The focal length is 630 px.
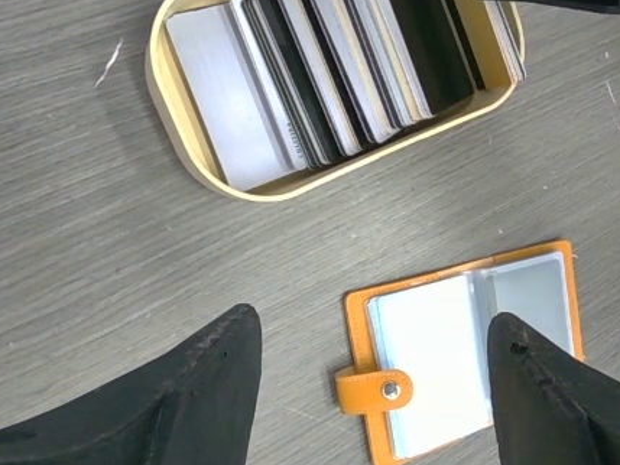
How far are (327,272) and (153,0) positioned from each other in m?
0.158

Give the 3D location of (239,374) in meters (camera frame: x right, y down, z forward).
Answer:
(-0.014, 0.028, 0.125)

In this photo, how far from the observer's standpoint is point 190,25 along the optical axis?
0.967 feet

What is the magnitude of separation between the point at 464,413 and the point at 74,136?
0.257 meters

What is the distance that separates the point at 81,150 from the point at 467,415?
253 millimetres

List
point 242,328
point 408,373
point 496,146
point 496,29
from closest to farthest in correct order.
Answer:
point 242,328
point 496,29
point 408,373
point 496,146

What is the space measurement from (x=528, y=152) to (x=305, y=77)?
0.160m

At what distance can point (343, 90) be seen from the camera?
0.306m

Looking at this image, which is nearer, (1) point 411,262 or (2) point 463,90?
(2) point 463,90

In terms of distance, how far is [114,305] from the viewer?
304 millimetres

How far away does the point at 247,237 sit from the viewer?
323 mm

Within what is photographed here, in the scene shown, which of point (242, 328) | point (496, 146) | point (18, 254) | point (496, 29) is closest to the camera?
point (242, 328)

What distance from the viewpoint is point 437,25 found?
0.316 m

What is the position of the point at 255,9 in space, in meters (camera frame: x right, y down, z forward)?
(-0.025, -0.105, 0.299)

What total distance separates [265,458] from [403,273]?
12.5 cm

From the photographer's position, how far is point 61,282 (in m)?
0.295

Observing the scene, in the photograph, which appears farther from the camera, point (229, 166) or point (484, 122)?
point (484, 122)

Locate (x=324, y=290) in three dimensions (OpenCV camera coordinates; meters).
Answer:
(0.009, 0.032, 0.338)

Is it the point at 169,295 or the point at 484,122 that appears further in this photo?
the point at 484,122

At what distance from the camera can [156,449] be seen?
8.2cm

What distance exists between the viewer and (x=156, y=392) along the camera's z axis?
93mm

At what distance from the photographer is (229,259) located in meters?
0.320

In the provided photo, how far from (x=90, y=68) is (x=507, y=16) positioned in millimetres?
210
